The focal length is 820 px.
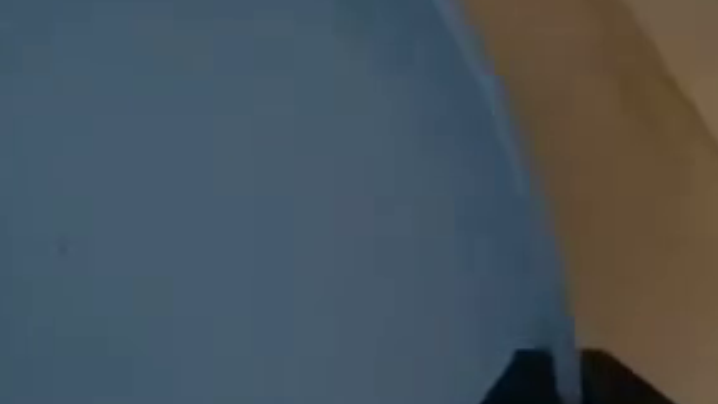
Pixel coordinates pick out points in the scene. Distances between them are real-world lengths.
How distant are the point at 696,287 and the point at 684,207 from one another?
16mm

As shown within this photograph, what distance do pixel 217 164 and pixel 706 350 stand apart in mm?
99

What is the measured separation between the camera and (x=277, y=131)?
5.37 inches

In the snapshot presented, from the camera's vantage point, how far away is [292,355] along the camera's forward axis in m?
0.139

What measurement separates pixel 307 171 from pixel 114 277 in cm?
4.7

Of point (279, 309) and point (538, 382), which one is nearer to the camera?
point (538, 382)

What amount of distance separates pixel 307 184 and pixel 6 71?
66mm

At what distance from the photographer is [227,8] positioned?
138mm

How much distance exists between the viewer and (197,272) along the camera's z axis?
0.149 metres

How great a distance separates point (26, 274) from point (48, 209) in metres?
0.014

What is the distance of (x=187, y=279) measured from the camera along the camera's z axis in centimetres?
15.0

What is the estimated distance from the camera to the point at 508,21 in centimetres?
15.9

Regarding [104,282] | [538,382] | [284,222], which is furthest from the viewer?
[104,282]

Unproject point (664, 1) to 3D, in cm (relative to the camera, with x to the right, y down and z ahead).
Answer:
(5.8, -3.8, 15.0)

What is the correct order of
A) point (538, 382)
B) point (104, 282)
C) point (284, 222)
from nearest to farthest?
point (538, 382), point (284, 222), point (104, 282)

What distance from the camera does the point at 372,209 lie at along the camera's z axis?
0.128 metres

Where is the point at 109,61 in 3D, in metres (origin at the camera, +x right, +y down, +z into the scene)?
(-0.042, -0.024, 0.152)

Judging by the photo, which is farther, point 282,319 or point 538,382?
point 282,319

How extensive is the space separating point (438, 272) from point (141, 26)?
6.7 cm

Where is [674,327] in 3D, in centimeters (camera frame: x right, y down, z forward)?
(6.2, 2.5, 15.3)

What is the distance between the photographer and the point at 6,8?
161 millimetres

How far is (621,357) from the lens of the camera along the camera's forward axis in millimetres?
157
